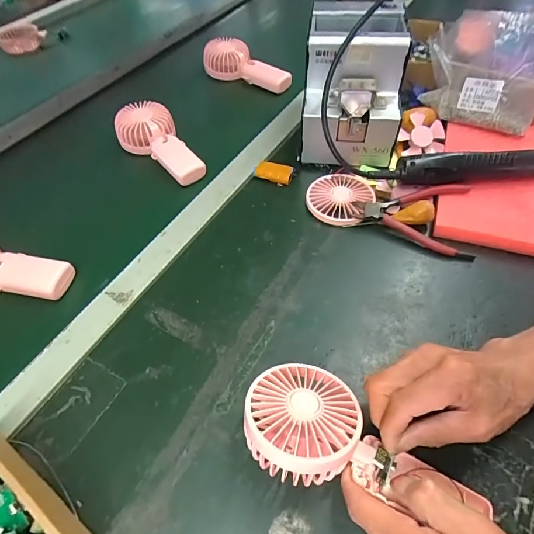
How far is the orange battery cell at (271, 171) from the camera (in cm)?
52.3
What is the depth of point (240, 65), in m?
0.67
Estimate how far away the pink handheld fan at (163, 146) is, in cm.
55.6
